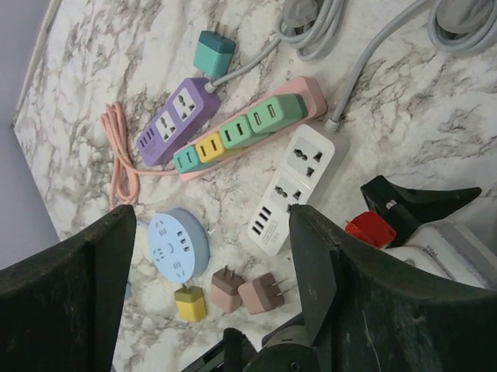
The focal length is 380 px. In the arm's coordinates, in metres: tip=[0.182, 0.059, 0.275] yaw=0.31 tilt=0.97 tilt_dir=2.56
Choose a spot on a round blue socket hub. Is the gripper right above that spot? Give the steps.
Round blue socket hub: pixel (177, 239)
Spot straight below the gripper: (419, 145)
Offset right in the image: about -0.307 m
Offset up in the image: about -0.160 m
Image right, in the arm's axes = (cos(yaw), sin(yaw)) = (cos(0.31), sin(0.31)) = (0.952, 0.305)
Image up, in the arm's axes = (-sin(yaw), cos(yaw)) = (-0.305, 0.952)
Move = offset right * image right + offset up * image up = -0.307 * (0.952, 0.305) + (-0.160) * (-0.305, 0.952) = (-0.243, -0.246) m
New position = tip + move = (0.182, 0.059) + (-0.243, -0.246) = (-0.061, -0.187) m
Distance to move = sqrt((-0.243)^2 + (-0.246)^2) = 0.346 m
Lined up (within 0.02 m)? 0.346 >= 0.02, so no
